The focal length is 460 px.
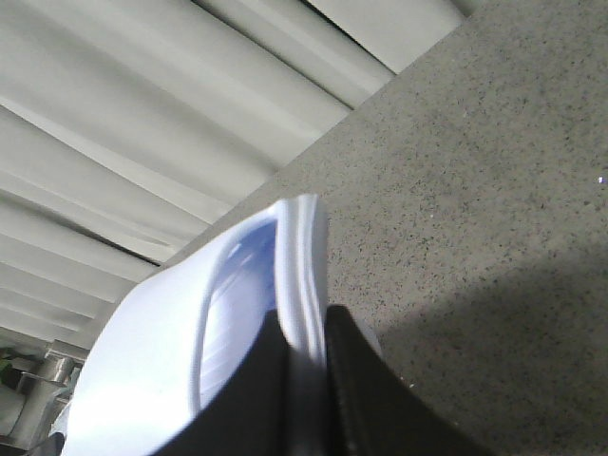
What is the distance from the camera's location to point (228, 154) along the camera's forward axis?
710 millimetres

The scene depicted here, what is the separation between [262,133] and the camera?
2.244ft

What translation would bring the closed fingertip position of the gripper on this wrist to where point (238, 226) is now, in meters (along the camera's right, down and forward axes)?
(-0.026, -0.029, 0.057)

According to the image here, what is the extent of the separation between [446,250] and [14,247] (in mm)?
945

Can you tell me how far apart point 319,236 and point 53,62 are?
0.618m

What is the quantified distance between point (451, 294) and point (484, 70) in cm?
21.9

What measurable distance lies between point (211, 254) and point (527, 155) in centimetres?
26.7

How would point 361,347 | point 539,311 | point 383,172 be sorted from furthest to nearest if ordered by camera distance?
point 383,172, point 539,311, point 361,347

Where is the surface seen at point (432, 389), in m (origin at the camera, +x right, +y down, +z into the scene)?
(0.086, 0.117, 0.319)

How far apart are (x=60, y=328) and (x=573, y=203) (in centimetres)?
127.8

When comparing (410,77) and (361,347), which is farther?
(410,77)

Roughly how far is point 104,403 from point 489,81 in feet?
1.291

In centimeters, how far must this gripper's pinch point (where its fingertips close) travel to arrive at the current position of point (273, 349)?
2.7

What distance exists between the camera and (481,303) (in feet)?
1.050

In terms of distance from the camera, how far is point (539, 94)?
366 millimetres

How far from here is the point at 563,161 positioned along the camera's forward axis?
320 millimetres

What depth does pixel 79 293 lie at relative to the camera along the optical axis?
1.125 metres

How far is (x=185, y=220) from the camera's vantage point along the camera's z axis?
2.782 ft

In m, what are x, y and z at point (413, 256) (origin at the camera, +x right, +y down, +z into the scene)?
(0.090, 0.033, 0.395)

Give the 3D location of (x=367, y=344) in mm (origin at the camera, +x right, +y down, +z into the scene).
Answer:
(12, 25, 93)

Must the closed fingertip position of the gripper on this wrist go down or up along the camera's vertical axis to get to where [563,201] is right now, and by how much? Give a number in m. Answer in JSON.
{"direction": "up", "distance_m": 0.042}

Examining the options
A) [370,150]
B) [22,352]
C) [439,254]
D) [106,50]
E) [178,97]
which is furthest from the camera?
[22,352]

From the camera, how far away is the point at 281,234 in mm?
123

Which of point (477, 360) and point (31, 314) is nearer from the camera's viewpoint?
point (477, 360)

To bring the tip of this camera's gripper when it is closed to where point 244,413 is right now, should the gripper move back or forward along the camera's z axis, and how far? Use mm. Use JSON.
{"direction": "back", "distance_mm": 46}

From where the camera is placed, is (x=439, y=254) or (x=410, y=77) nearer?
(x=439, y=254)

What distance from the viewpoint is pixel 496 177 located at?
1.189 feet
